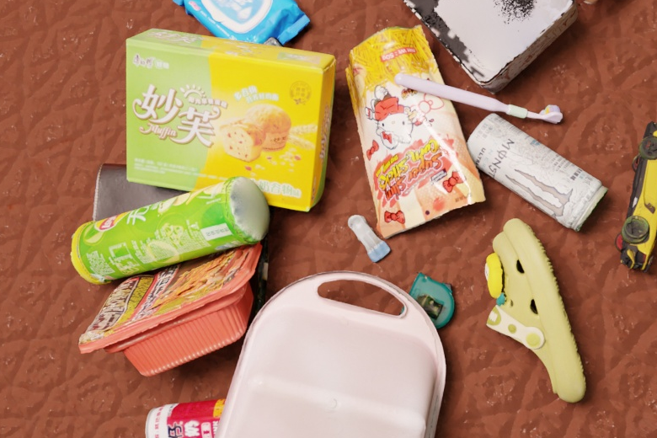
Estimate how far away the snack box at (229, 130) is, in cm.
82.2
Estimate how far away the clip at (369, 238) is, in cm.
84.8
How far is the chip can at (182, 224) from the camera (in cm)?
81.8
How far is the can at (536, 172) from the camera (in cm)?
80.8
